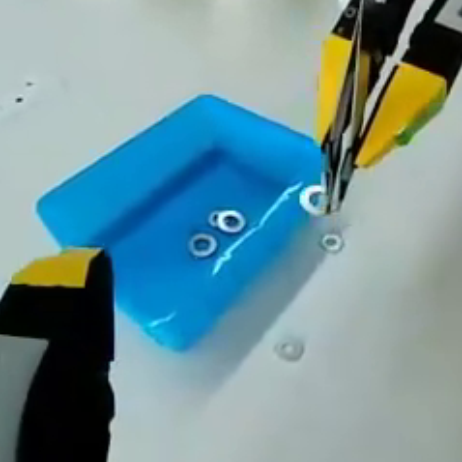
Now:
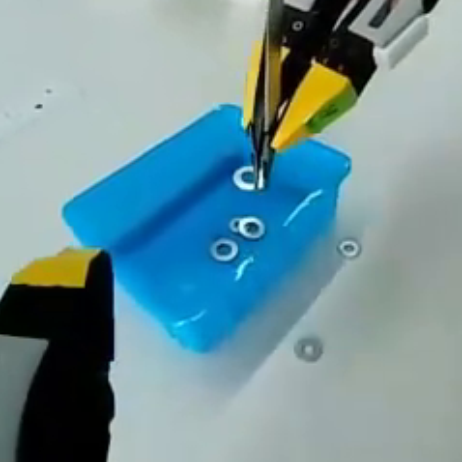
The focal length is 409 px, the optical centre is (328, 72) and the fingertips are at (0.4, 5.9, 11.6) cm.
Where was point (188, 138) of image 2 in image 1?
[166, 130]
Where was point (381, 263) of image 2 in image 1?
[370, 259]
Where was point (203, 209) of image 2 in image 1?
[181, 203]
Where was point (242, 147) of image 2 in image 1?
[223, 140]
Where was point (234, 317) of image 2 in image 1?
[213, 315]
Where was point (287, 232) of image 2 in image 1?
[267, 226]
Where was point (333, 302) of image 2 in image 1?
[316, 298]
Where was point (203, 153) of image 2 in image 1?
[182, 146]
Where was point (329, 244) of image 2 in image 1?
[311, 238]
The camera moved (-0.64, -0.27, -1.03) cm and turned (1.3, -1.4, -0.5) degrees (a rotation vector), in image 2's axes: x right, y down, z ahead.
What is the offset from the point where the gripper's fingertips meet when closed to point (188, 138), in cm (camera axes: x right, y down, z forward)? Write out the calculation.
In image 1: (166, 130)
Lens distortion: too large to triangulate
Depth ≈ 29.5 cm
Right of the camera ≈ -10.6 cm
Down from the camera ≈ 5.0 cm
From the fingertips = (right, down, depth) − fingertips = (-10.6, 5.0, 29.5) − (0.4, 5.9, 11.6) = (-11.0, -0.9, 17.9) cm
Between the fingers? no
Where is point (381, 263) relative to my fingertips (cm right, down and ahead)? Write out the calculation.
In image 1: (370, 259)
Lens distortion: too large to triangulate
Depth ≈ 25.9 cm
Right of the camera ≈ 3.7 cm
Down from the camera ≈ 13.3 cm
From the fingertips = (right, down, depth) − fingertips = (3.7, 13.3, 25.9) − (0.4, 5.9, 11.6) = (3.3, 7.4, 14.3) cm
Between the fingers? no
